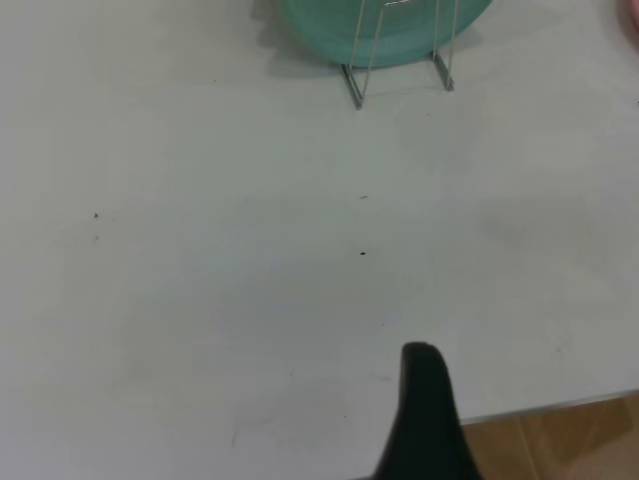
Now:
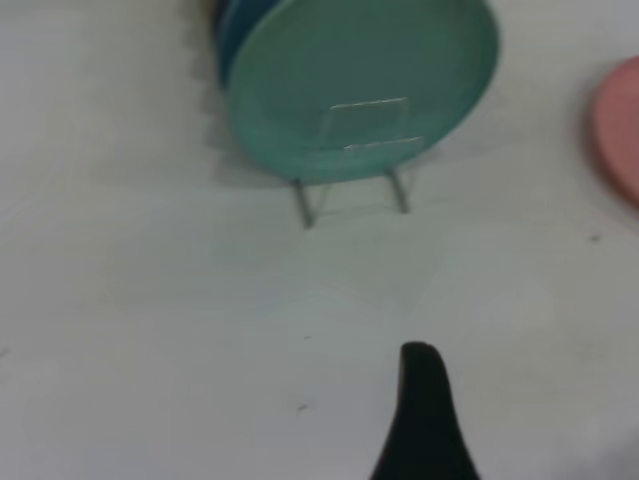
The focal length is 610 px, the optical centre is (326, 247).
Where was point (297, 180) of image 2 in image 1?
[344, 68]
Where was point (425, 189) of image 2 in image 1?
[468, 69]
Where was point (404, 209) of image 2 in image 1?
[448, 88]
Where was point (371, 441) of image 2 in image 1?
[426, 281]
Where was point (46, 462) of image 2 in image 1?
[138, 302]
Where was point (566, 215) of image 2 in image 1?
[608, 84]
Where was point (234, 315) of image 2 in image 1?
[294, 183]
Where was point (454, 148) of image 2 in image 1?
[495, 32]
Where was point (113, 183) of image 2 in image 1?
[181, 81]
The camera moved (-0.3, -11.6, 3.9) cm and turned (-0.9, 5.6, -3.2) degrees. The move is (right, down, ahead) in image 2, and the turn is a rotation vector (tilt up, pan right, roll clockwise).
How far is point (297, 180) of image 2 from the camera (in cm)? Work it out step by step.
Match in image 1: (344, 68)
Lens distortion: small
Corrected for the turn = (344, 68) rotated by (0.9, -5.6, 3.2) degrees = (295, 57)
Disparity in y = 57 - 180 = -123 px
Pixels from centre = 57 - 247 = -190 px
Depth = (focal length * move down - pixels from centre * move ahead) / disparity = (610 * (-11.6) - (-190) * 3.9) / (-123) = (-7076 - (-741)) / (-123) = -6335 / (-123) = 51.5 cm
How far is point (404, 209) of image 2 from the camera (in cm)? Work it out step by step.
Match in image 1: (448, 88)
Lens distortion: small
Corrected for the turn = (448, 88) rotated by (0.9, -5.6, 3.2) degrees = (396, 86)
Disparity in y = 86 - 209 = -123 px
Pixels from centre = 86 - 247 = -161 px
Depth = (focal length * move down - pixels from centre * move ahead) / disparity = (610 * (-11.6) - (-161) * 3.9) / (-123) = (-7076 - (-627.9)) / (-123) = -6448.1 / (-123) = 52.4 cm
